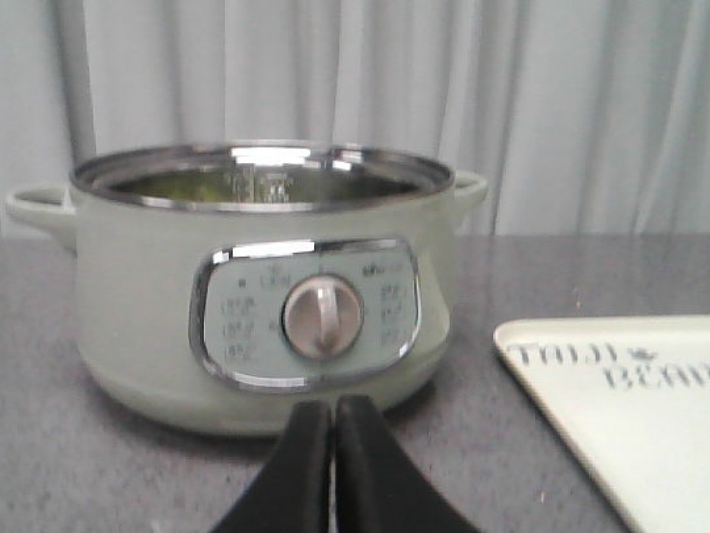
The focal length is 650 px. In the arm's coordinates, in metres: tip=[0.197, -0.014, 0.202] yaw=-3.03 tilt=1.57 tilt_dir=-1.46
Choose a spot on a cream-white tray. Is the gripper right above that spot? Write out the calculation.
Cream-white tray: pixel (654, 398)
Spot straight below the gripper: below the picture
Gap right in the picture ≈ 0.212 m
Gap up in the picture ≈ 0.252 m
Picture right, in the arm's axes = (cos(yaw), sin(yaw)) = (cos(-3.03), sin(-3.03)) = (-0.994, -0.111)
Picture up, in the arm's axes = (-sin(yaw), cos(yaw)) = (0.111, -0.994)
Move = gap right * picture right + gap up * picture up = 0.212 * (-0.994, -0.111) + 0.252 * (0.111, -0.994) = (-0.183, -0.274) m
Goal = tip + move = (0.197, -0.014) + (-0.183, -0.274) = (0.014, -0.288) m
Distance to move = sqrt((-0.183)^2 + (-0.274)^2) = 0.329 m
Lined up (within 0.02 m)? 0.329 >= 0.02, so no
